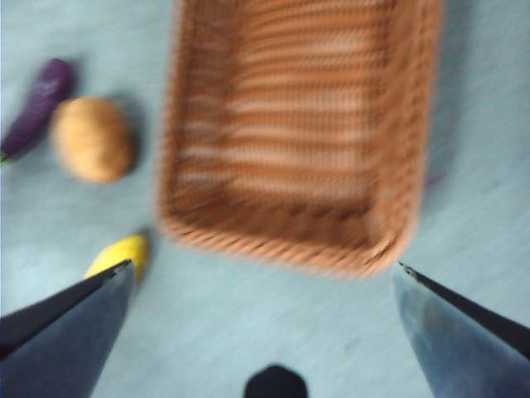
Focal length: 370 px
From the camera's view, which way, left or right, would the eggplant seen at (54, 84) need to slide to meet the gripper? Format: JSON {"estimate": "right"}
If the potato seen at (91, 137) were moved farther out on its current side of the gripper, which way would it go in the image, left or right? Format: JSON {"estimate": "left"}
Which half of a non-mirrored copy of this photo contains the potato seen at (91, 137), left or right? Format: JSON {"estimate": "left"}
